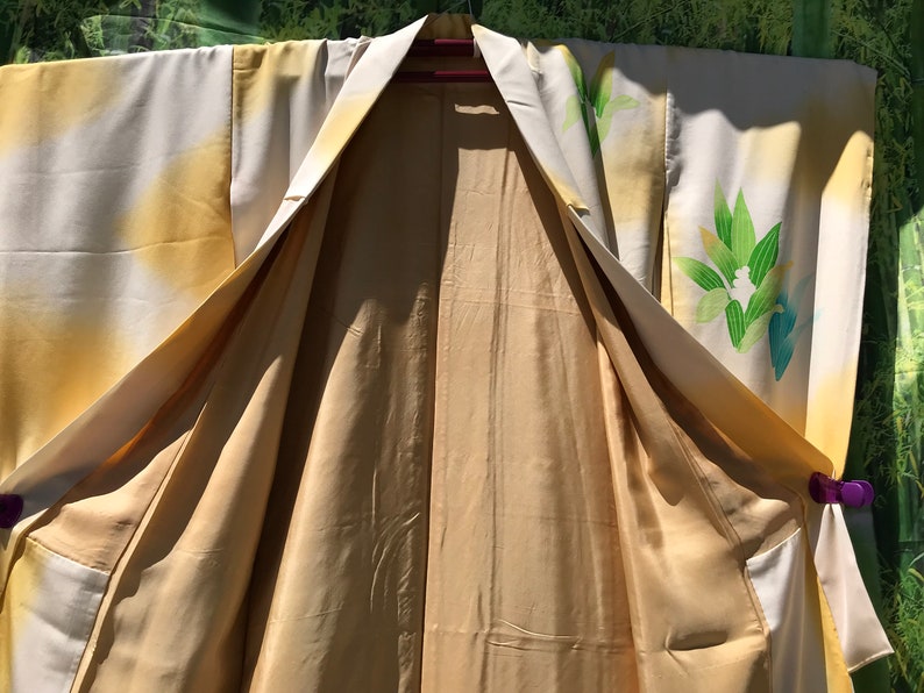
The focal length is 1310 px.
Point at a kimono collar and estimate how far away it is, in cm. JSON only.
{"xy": [384, 70], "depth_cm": 186.7}
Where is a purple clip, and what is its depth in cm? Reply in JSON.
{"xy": [840, 491], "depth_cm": 183.0}
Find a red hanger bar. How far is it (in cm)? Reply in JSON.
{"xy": [442, 76], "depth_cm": 190.9}
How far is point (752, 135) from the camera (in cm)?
194.4
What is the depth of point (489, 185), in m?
1.908
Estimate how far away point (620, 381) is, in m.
1.849
